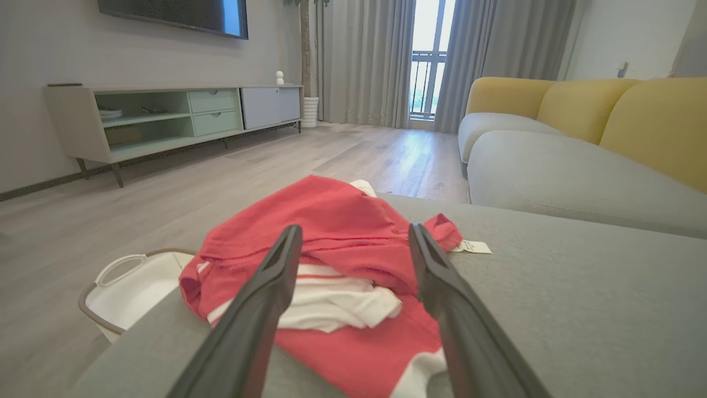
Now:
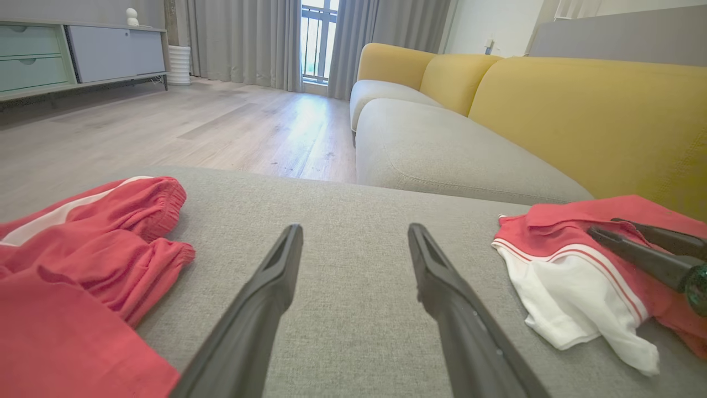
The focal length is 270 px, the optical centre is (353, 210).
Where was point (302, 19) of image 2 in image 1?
[413, 63]
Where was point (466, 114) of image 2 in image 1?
[596, 142]
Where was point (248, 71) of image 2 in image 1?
[362, 113]
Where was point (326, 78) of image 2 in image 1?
[432, 114]
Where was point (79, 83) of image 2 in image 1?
[245, 129]
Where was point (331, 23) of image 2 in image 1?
[440, 63]
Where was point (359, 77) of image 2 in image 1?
[468, 111]
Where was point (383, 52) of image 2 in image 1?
[494, 85]
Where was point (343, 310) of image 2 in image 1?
[510, 286]
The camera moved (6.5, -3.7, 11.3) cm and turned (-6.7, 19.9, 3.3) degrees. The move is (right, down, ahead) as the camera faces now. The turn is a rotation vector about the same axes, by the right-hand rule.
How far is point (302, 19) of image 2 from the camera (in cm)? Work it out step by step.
In image 1: (413, 63)
Lens distortion: small
Corrected for the turn = (413, 63) rotated by (6.7, -19.9, -3.3) degrees = (309, 20)
Disparity in x = 309 - 302 = 7 px, too small to triangulate
Estimated depth ≈ 313.0 cm
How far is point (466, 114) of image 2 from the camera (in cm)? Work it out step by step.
In image 1: (596, 142)
Lens distortion: too large to triangulate
Estimated depth ≈ 157.9 cm
